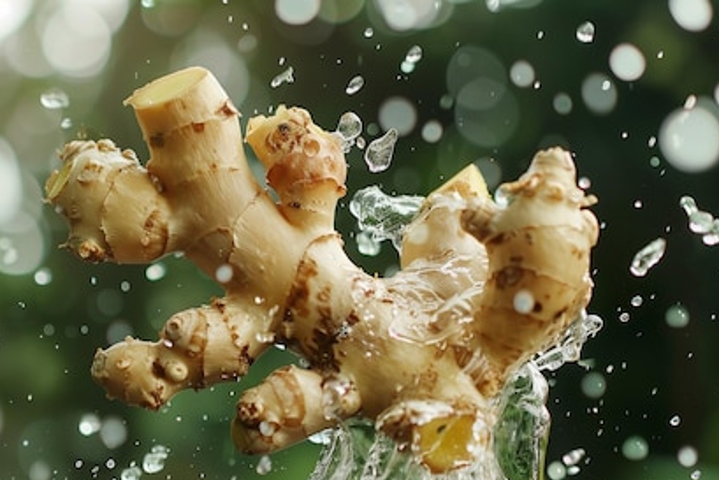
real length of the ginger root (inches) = 5.1
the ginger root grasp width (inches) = 3.0
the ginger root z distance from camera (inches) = 19.5
